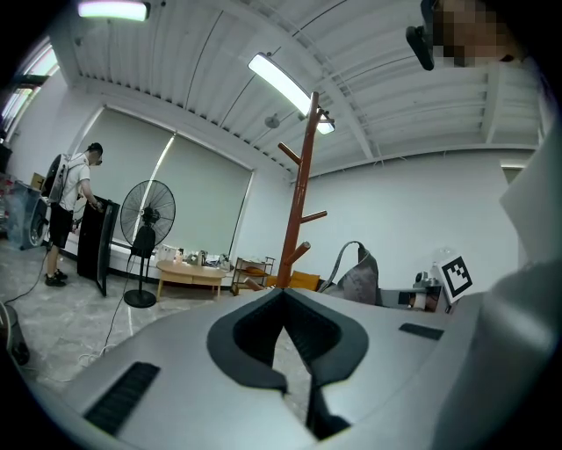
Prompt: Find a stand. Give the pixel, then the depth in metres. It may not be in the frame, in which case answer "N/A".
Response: (299,211), 0.35 metres

